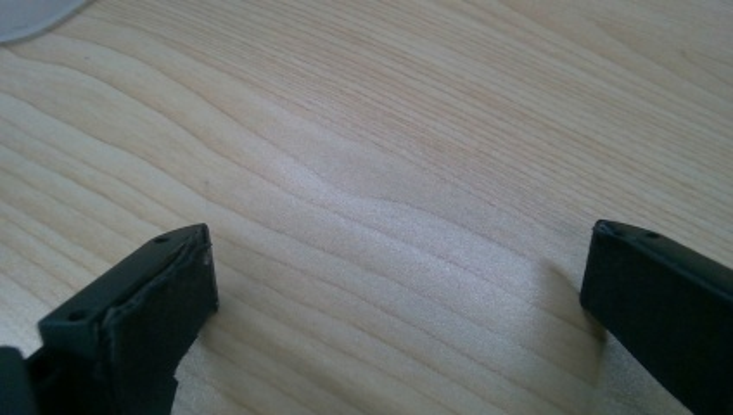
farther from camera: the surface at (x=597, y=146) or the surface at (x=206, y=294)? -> surface at (x=597, y=146)
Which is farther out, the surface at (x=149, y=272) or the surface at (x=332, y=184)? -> surface at (x=332, y=184)
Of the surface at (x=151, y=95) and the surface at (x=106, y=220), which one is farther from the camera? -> surface at (x=151, y=95)
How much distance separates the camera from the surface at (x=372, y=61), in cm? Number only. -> 13.4
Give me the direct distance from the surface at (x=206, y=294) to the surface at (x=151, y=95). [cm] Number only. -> 8.4
